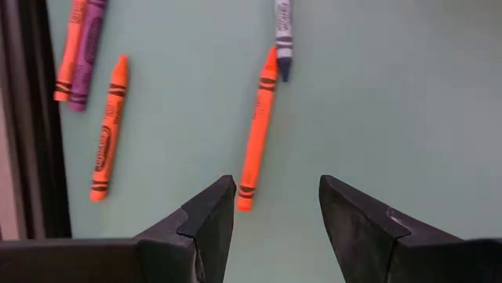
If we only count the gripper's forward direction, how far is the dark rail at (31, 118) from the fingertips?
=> Roughly 4.6 cm.
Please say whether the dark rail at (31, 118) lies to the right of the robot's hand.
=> No
